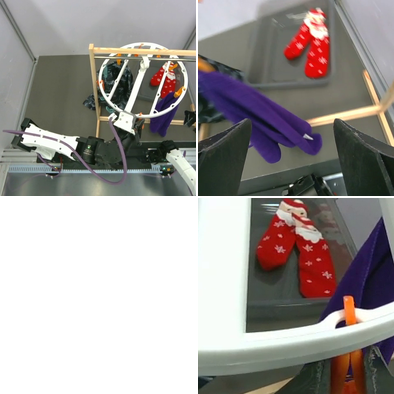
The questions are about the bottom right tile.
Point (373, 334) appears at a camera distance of 0.116 m.
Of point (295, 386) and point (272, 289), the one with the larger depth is point (272, 289).
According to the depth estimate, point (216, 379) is 0.562 m from the camera.
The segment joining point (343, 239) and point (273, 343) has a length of 0.750 m.
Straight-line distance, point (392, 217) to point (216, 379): 0.477 m.
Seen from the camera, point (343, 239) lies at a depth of 0.827 m.
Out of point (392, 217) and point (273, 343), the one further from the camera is point (392, 217).
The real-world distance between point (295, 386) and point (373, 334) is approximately 0.035 m.
